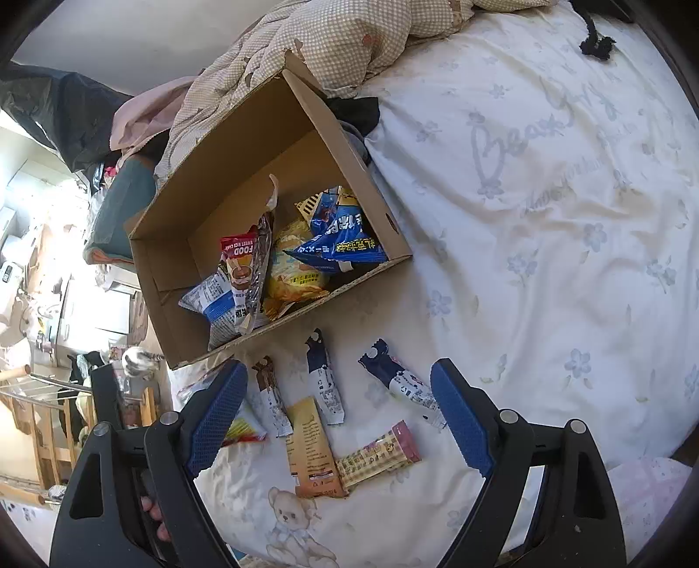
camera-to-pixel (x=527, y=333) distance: 155 millimetres.
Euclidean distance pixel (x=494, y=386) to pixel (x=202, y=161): 326 millimetres.
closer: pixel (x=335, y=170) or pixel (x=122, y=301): Pixel (x=335, y=170).
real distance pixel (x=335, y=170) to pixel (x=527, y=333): 230 millimetres.
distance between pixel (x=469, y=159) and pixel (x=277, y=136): 195 millimetres.
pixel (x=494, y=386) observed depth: 160 millimetres.
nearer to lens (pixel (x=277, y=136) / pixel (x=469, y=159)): Pixel (x=469, y=159).
